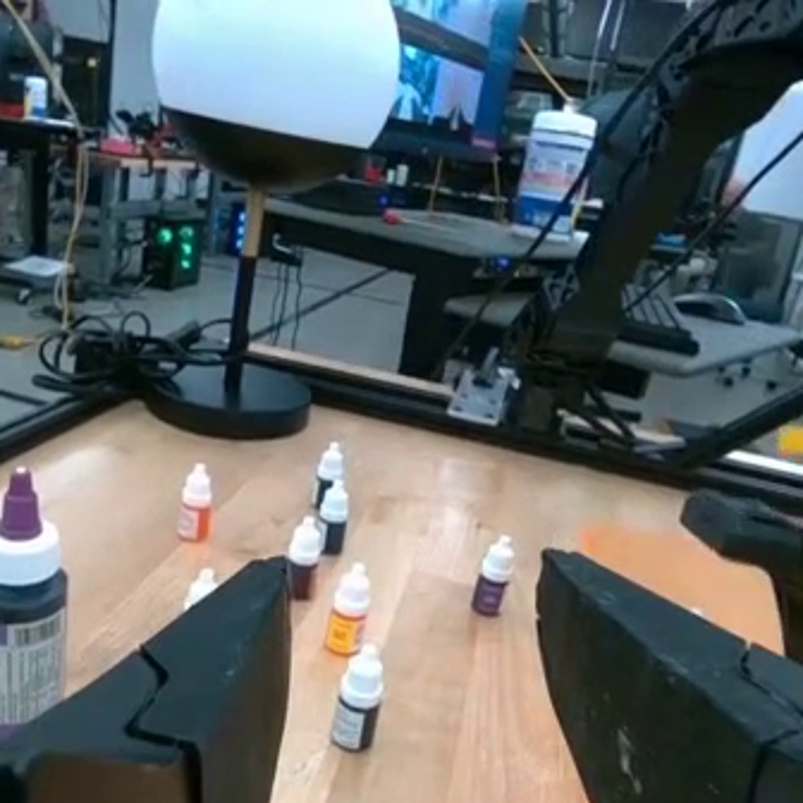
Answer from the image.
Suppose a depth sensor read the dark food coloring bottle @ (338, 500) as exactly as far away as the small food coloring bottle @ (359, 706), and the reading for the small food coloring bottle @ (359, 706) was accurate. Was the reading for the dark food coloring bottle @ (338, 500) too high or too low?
too low
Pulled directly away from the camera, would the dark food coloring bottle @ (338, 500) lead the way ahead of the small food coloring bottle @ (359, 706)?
yes
